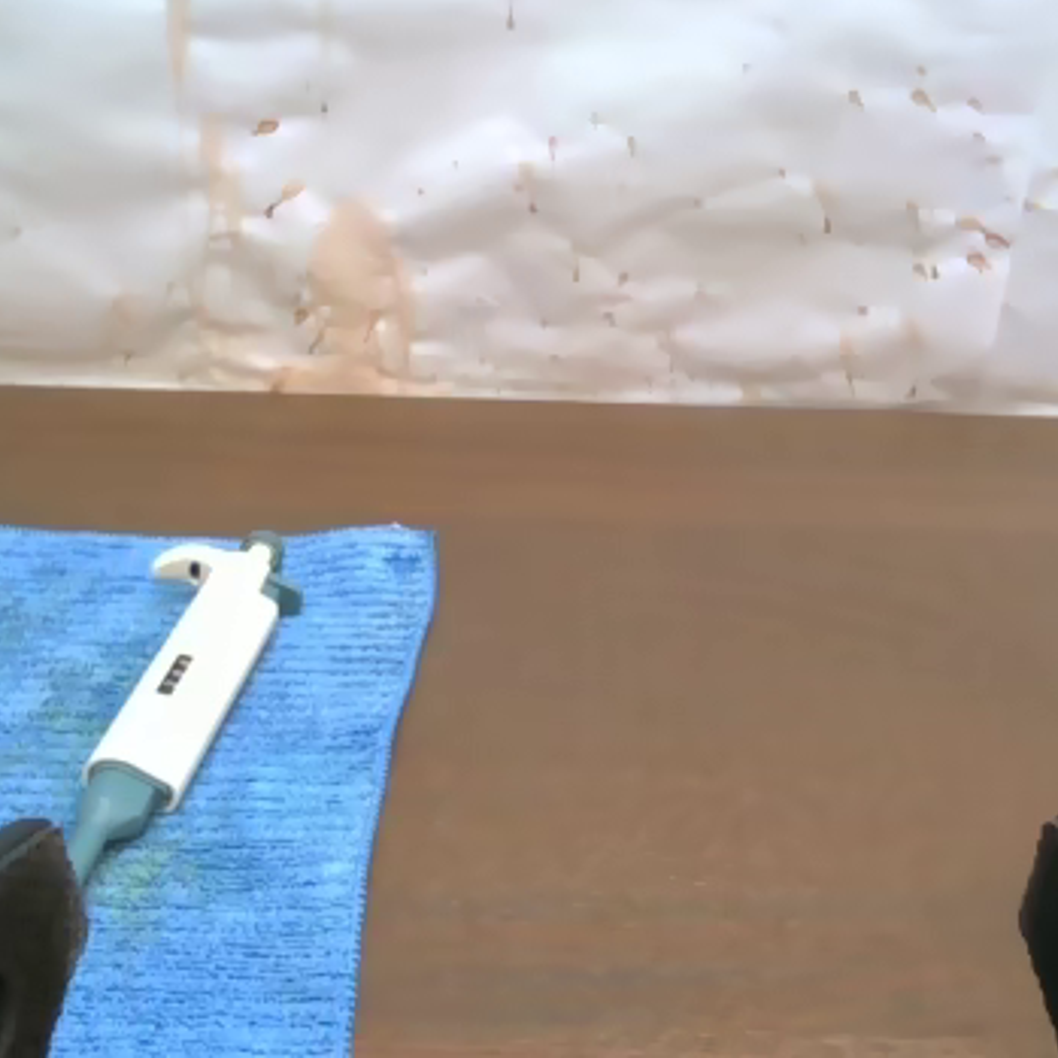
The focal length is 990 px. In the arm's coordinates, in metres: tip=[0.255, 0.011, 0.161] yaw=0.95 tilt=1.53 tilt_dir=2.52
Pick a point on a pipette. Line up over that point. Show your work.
Pipette: at (180, 695)
Where the gripper would land: below the picture
Offset right in the picture: about -0.128 m
Offset up in the picture: about 0.191 m
Picture right, in the arm's axes = (cos(yaw), sin(yaw)) = (cos(0.95), sin(0.95)) = (0.582, 0.813)
Picture up, in the arm's axes = (-sin(yaw), cos(yaw)) = (-0.813, 0.582)
Move = offset right * picture right + offset up * picture up = -0.128 * (0.582, 0.813) + 0.191 * (-0.813, 0.582) = (-0.230, 0.007) m
Goal = tip + move = (0.255, 0.011) + (-0.230, 0.007) = (0.025, 0.018) m
Length of the move = sqrt((-0.230)^2 + 0.007^2) = 0.230 m
Lined up before moving (within 0.02 m)? 0.230 >= 0.02, so no
